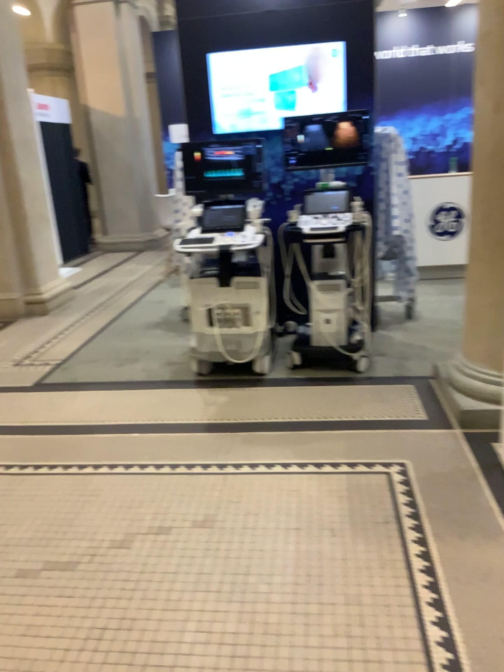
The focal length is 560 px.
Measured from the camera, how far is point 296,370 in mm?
3828

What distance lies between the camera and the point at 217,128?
13.7 feet

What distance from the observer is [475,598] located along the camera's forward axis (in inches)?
73.4

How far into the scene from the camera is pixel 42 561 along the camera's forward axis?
218cm

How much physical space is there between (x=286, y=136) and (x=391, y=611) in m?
3.17

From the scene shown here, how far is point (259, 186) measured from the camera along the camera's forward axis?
3783mm

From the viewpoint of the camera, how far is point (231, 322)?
3.94 metres

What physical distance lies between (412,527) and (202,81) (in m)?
3.37

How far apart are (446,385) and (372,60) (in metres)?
2.33

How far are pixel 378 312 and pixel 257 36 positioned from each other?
2321mm

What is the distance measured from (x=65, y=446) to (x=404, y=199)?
3.05 meters

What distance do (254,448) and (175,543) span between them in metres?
0.78

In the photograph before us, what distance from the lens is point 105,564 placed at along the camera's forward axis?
2.15 m

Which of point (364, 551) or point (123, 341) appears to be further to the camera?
point (123, 341)

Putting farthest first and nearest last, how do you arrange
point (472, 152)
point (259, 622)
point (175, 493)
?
1. point (472, 152)
2. point (175, 493)
3. point (259, 622)

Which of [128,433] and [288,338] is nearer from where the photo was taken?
[128,433]

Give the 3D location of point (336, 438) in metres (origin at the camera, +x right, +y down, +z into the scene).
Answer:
(0.45, 0.57, 2.95)

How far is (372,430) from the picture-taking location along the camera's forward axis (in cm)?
300

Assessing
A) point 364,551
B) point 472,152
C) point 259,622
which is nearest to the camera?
point 259,622

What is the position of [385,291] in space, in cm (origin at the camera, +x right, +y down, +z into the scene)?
(113, -31, 472)

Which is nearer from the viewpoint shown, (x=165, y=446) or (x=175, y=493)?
(x=175, y=493)

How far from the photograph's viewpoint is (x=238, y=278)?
3.88 m

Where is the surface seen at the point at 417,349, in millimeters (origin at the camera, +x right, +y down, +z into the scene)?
(1201, 148, 4062)
